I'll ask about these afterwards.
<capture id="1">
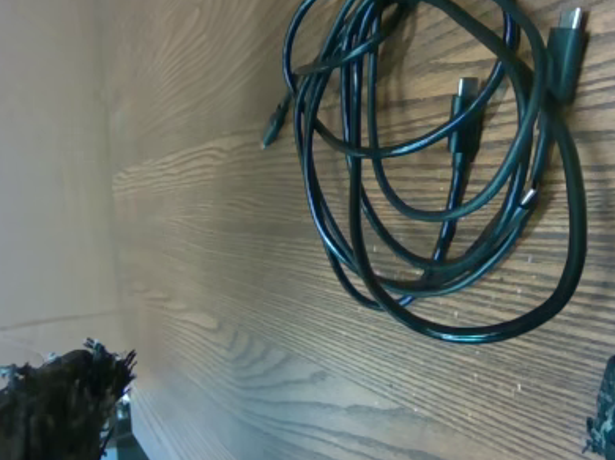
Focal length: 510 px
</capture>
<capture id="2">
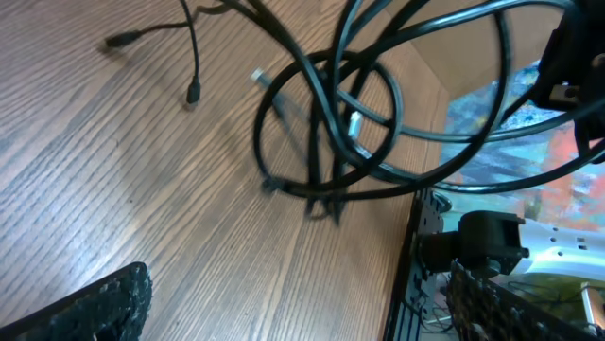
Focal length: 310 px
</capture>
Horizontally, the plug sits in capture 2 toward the left.
